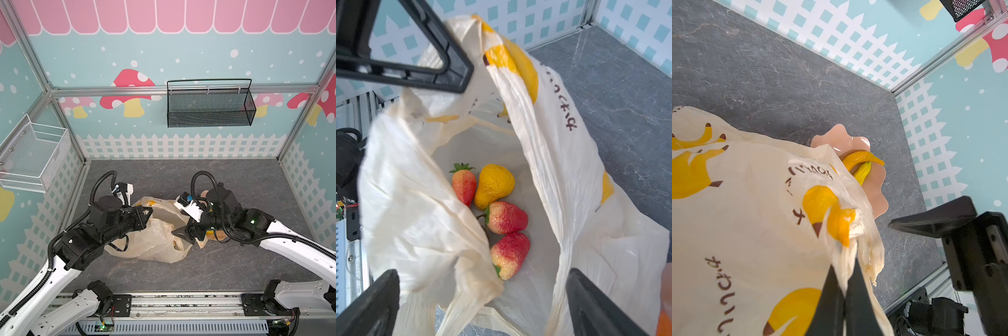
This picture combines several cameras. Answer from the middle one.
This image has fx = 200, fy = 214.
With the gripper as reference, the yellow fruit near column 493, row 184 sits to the right.
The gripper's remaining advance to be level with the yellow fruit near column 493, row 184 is 23.3 centimetres.
